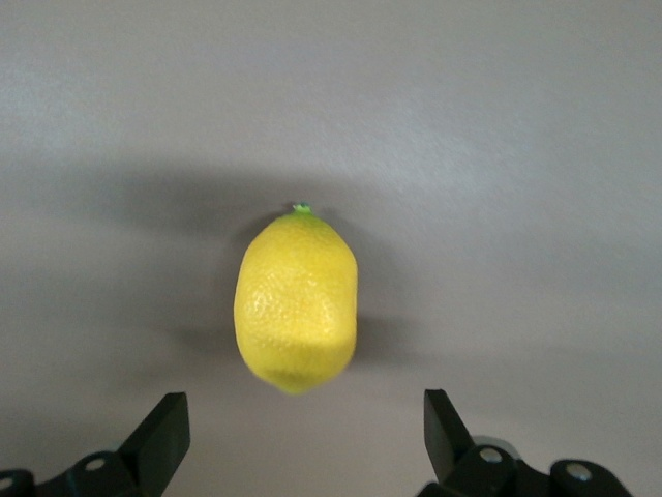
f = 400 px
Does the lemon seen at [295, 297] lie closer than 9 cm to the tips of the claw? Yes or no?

yes

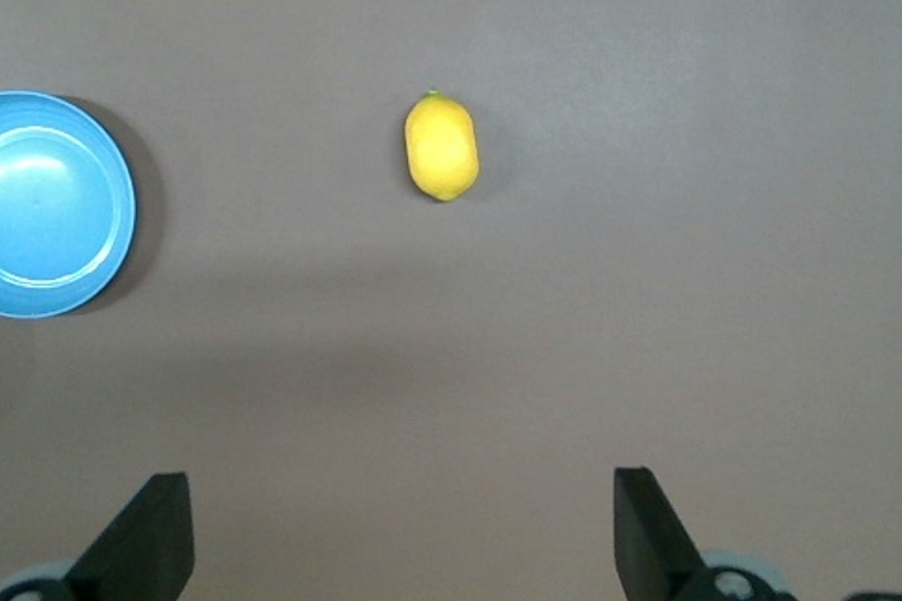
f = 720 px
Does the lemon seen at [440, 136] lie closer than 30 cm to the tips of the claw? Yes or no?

no

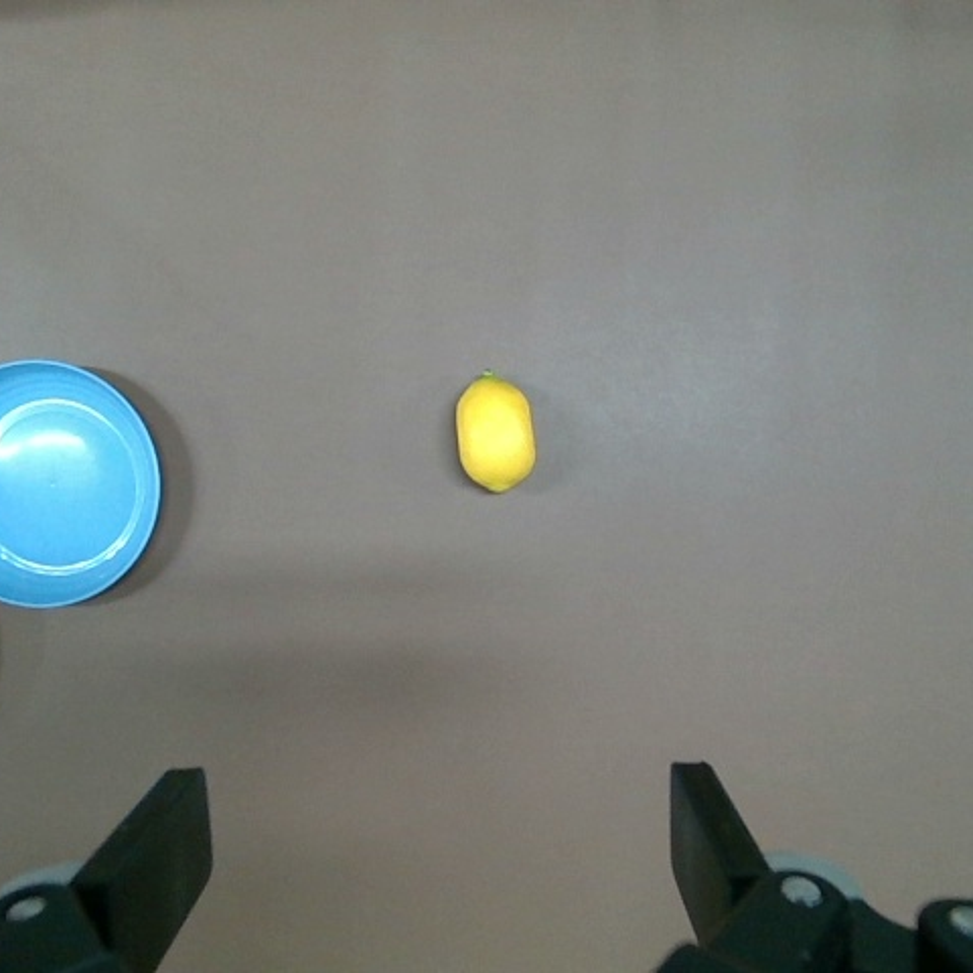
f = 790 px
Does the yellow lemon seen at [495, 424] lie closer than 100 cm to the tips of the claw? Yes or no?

yes

